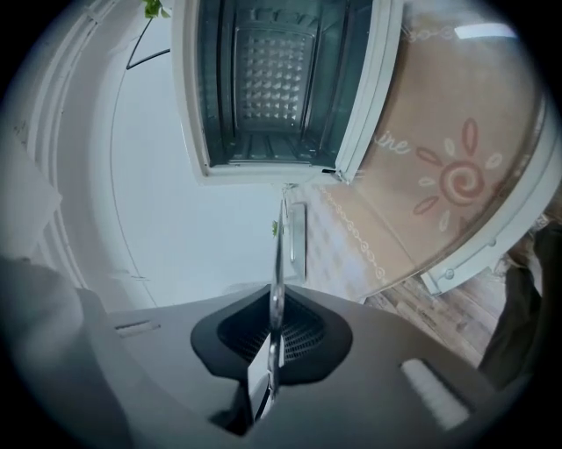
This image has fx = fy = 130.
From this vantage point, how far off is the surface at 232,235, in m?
0.906 m
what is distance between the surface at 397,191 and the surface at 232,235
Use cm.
92.1 cm
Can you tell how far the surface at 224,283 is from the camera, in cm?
102.9 cm
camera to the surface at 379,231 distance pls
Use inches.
6.6 in
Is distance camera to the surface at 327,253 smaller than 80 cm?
yes
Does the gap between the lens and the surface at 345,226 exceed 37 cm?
no
